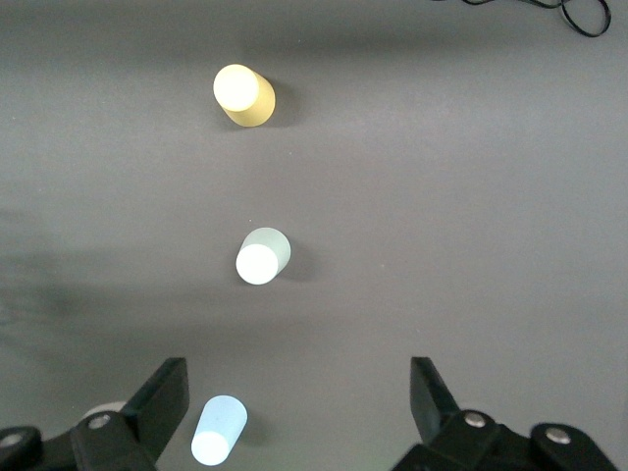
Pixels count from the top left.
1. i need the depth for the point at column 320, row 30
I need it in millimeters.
537
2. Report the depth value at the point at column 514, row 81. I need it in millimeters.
541
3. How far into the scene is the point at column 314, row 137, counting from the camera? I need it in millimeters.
563
